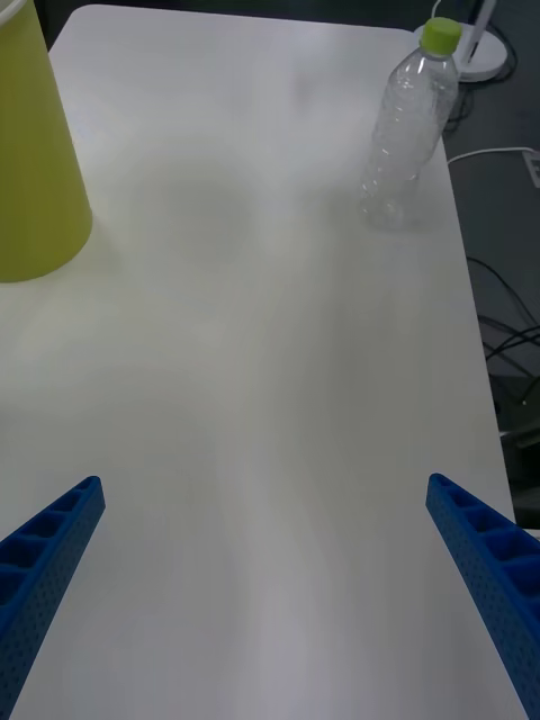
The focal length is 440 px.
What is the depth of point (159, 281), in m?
0.474
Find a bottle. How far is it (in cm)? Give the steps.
Pixel: (408, 136)
Endpoints: (379, 111), (442, 133)
Size in the image = sqrt((442 - 379)^2 + (133 - 111)^2) = 67 px
Physical size ≈ 6.4 cm
Depth = focal length * physical size / size in the image = 440 * 6.4 / 67 = 42.0 cm
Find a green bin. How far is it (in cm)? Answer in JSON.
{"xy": [27, 159], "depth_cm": 37.0}
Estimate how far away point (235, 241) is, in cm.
50.5
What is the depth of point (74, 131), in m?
0.602
